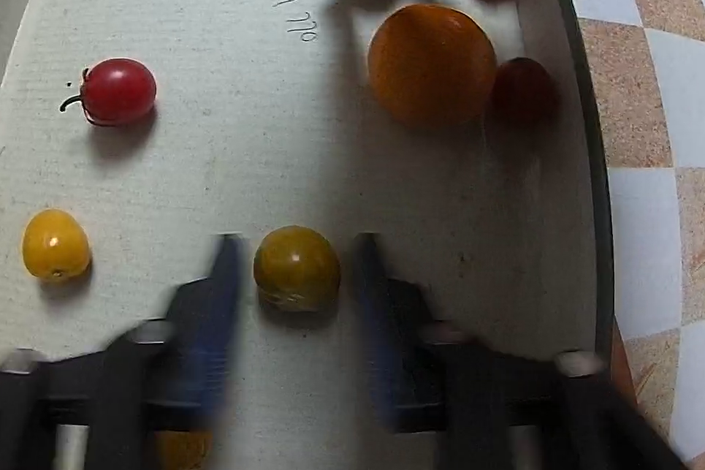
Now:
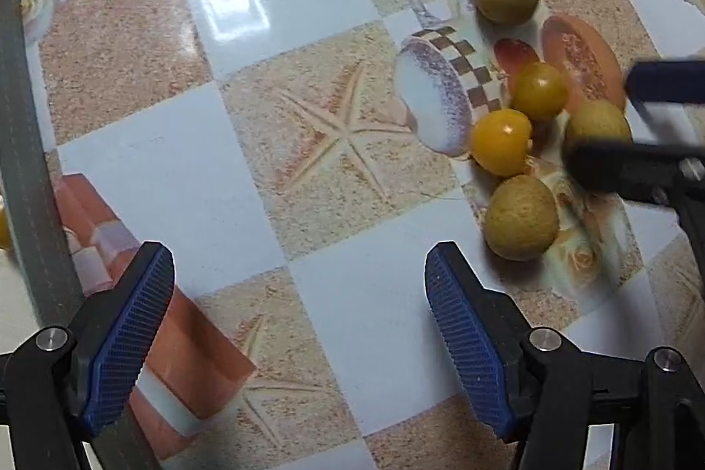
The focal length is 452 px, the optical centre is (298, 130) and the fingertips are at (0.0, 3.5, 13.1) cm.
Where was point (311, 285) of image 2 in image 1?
[686, 347]
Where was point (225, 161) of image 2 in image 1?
[669, 235]
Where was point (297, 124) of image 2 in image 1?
out of view
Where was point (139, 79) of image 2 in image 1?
[627, 139]
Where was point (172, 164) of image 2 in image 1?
[642, 223]
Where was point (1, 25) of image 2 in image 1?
[560, 7]
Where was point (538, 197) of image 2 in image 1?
out of view
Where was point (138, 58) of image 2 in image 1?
[627, 120]
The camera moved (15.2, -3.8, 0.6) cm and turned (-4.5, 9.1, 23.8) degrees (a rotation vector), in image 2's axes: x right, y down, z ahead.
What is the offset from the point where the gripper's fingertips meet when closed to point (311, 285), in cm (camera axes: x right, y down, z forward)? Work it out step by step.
In image 1: (686, 347)
Lens distortion: too large to triangulate
Estimated depth ≈ 13.8 cm
Right of the camera ≈ 0.4 cm
Down from the camera ≈ 4.9 cm
Offset = (right, down, depth) − fingertips = (0.4, 4.9, 13.8) − (0.0, 3.5, 13.1) = (0.4, 1.4, 0.7) cm
Would closing now pinch that exact spot? maybe
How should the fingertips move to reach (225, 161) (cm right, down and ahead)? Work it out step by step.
In image 1: (669, 235)
Lens distortion: too large to triangulate
Estimated depth ≈ 14.7 cm
Right of the camera = (x − centre x) × depth / focal length = (225 − 298) × 14.7 / 452 = -2.4 cm
Down from the camera = (y − centre y) × depth / focal length = (161 − 130) × 14.7 / 452 = 1.0 cm
Offset = (right, down, depth) − fingertips = (-2.4, 1.0, 14.7) − (0.0, 3.5, 13.1) = (-2.4, -2.5, 1.6) cm
Would closing now pinch that exact spot? no
